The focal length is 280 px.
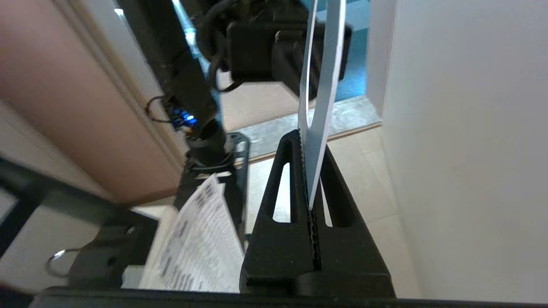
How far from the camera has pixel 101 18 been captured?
78.0cm

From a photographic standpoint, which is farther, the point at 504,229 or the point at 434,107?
the point at 434,107

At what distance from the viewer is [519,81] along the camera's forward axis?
0.348 meters

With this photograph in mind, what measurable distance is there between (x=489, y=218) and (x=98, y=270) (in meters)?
0.539

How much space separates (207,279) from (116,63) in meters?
0.788

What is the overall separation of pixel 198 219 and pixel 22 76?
0.866 metres

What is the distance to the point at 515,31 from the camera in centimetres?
34.7

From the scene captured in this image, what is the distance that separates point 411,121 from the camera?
78.8 centimetres

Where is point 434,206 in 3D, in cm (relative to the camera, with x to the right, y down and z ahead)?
(39.0, 12.4, 67.1)

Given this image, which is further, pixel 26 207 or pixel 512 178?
pixel 512 178

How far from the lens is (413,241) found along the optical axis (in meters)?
0.880

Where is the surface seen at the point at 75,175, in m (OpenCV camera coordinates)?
(-0.747, 0.070, 1.021)

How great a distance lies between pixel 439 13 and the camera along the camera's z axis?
1.796 ft

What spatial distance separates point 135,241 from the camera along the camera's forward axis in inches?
9.11

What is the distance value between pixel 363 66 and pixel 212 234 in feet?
5.116

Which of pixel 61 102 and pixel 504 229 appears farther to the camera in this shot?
pixel 61 102

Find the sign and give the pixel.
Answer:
(319, 106)

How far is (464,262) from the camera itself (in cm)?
54.1
